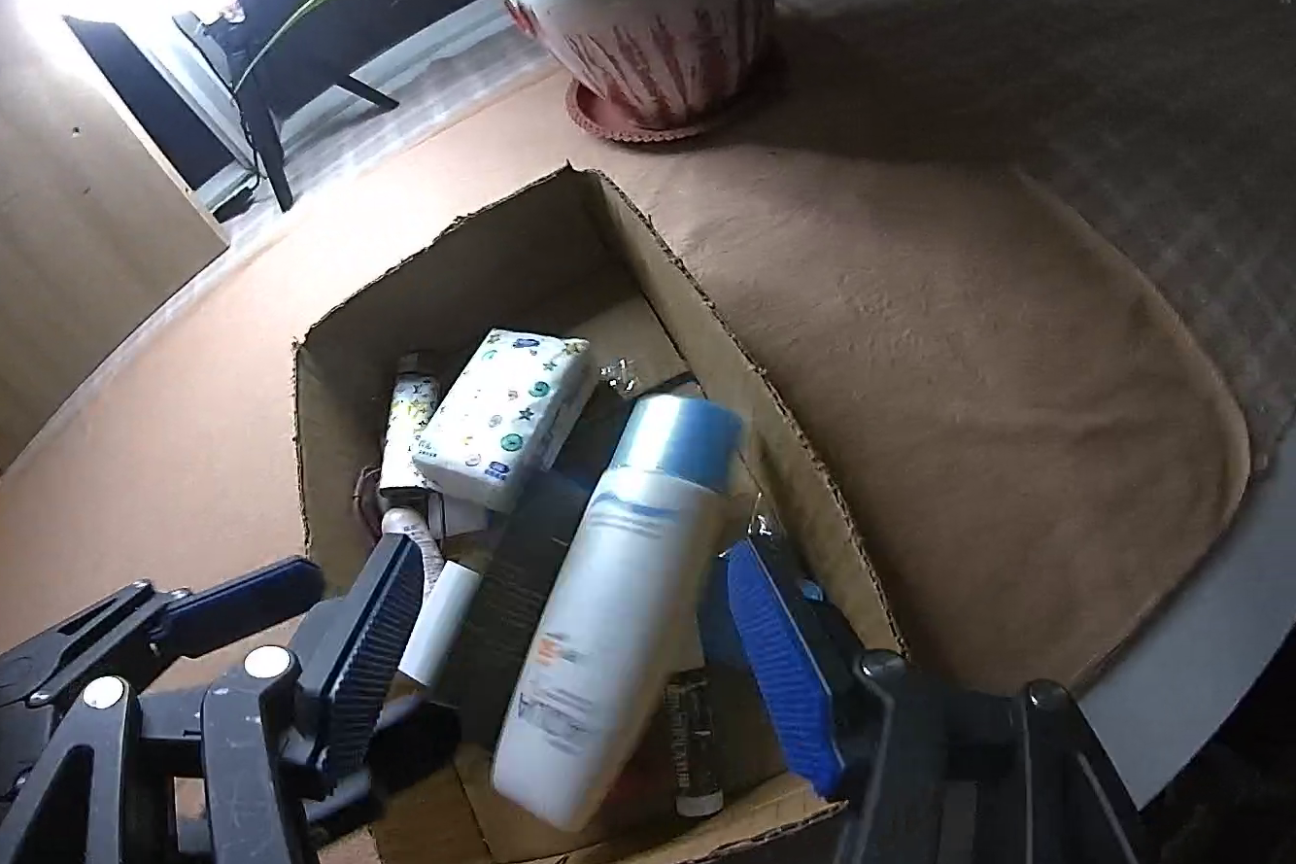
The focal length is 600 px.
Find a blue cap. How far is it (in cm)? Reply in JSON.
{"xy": [680, 436], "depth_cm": 19.2}
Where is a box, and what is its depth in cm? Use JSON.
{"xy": [562, 257], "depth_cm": 29.2}
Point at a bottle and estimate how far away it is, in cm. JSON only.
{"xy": [627, 590], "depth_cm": 17.3}
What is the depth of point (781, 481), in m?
0.191
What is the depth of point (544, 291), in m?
0.303
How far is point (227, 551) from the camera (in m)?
0.315
